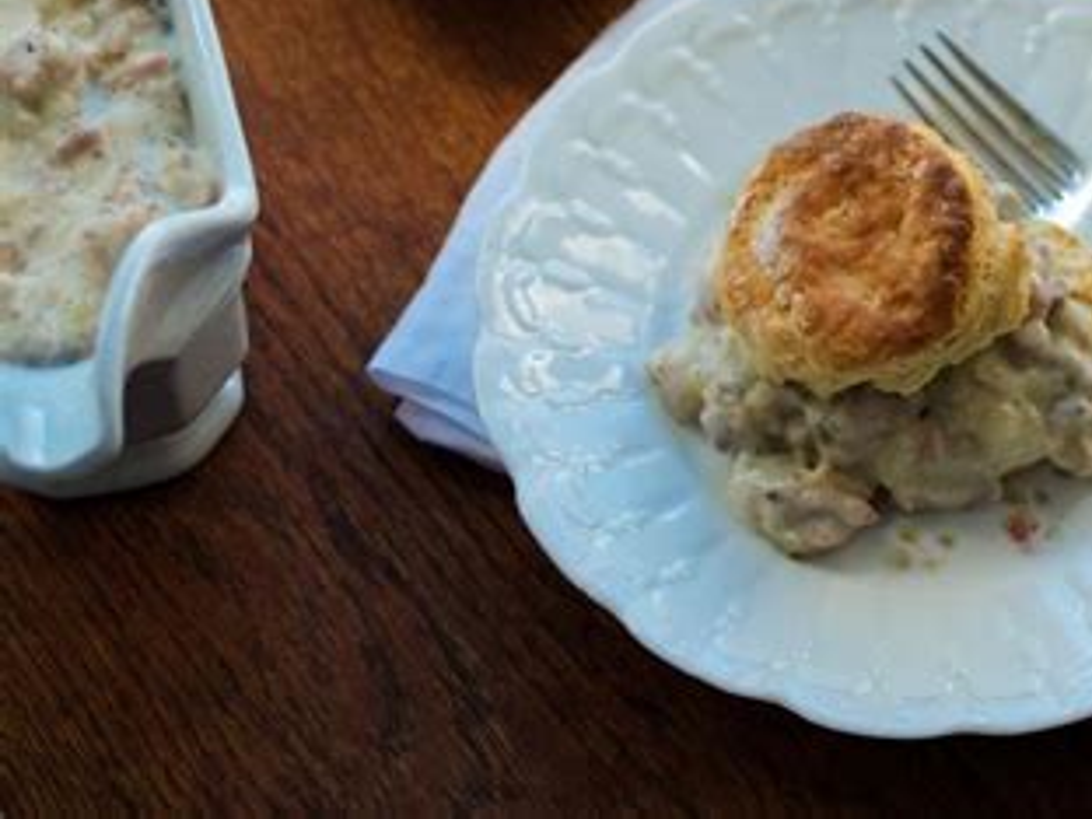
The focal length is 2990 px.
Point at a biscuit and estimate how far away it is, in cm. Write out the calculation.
Position in the image: (869, 260)
Edges: (715, 267), (1023, 253)
Size in pixels = √((1023 - 715)² + (267 - 253)²) = 308 px
Physical size ≈ 6.4 cm
Depth = focal length · physical size / size in pixels = 2990 · 6.4 / 308 = 62.1 cm
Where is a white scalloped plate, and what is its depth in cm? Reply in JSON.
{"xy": [988, 593], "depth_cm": 62.4}
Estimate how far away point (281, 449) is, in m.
0.677
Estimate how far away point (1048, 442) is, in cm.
63.3
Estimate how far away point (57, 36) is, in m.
0.636
